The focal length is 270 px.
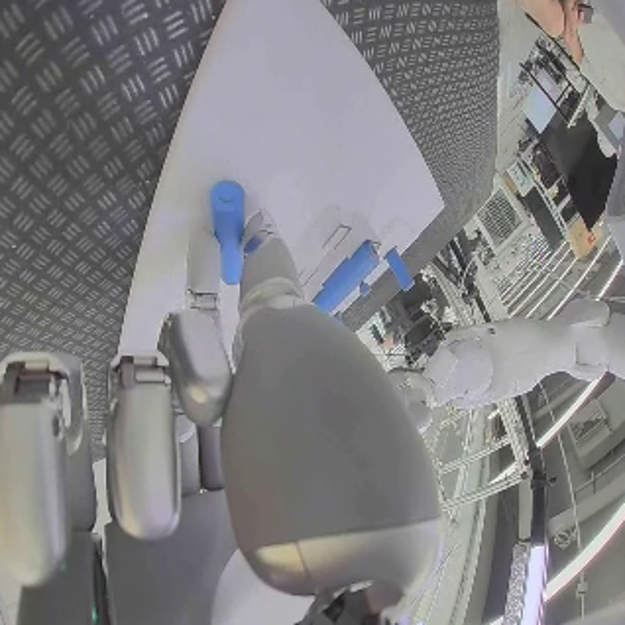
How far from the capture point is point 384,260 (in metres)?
0.352

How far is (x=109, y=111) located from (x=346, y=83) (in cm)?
9.7

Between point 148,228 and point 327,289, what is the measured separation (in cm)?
15.5

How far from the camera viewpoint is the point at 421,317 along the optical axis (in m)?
1.775

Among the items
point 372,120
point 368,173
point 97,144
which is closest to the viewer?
point 97,144

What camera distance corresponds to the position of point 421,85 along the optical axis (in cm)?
14.0

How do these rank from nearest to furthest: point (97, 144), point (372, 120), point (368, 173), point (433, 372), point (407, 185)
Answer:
point (97, 144) < point (372, 120) < point (368, 173) < point (407, 185) < point (433, 372)

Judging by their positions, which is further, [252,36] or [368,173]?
[368,173]

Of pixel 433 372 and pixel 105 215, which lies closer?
pixel 105 215

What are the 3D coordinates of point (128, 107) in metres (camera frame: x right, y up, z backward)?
(-0.052, 0.053, -0.059)

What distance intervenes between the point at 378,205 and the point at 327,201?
0.070 meters

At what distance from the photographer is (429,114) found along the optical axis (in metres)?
0.172

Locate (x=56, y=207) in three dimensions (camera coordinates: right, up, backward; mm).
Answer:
(-85, 32, -59)

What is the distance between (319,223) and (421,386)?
0.353 meters

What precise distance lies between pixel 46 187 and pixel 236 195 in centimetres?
7.3

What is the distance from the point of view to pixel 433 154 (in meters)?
0.227

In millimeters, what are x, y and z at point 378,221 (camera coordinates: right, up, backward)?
(62, 66, -240)

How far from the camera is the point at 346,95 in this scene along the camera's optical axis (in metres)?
0.111

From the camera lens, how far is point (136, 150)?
0.232 ft

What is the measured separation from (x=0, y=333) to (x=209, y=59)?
0.436 ft

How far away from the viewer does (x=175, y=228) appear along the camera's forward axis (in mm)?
104

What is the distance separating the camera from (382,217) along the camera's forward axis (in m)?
0.240

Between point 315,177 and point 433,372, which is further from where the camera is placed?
point 433,372
